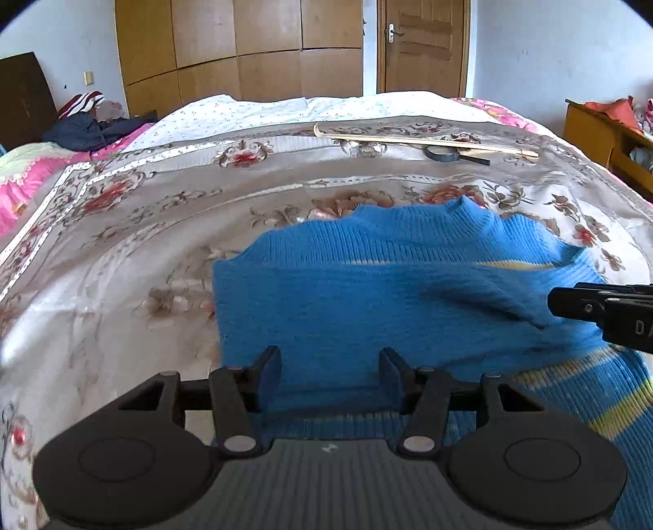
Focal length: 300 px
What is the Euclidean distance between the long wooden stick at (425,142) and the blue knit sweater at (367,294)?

17.6 inches

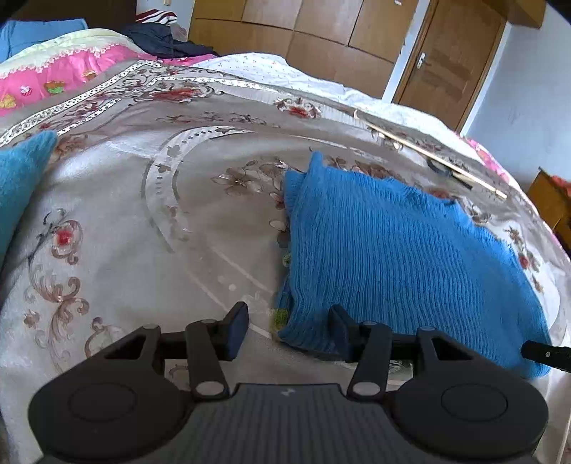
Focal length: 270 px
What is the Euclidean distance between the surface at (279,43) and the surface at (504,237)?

79.3 inches

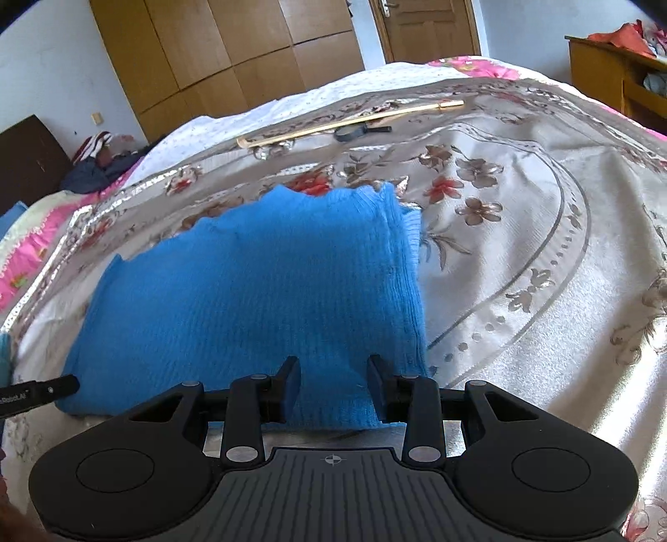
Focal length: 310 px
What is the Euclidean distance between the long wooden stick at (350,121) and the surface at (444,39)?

96.4 inches

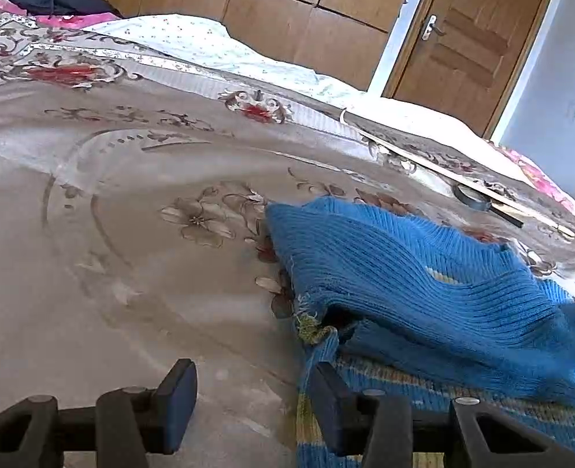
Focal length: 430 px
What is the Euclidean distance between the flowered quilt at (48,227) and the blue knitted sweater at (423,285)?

8.5 inches

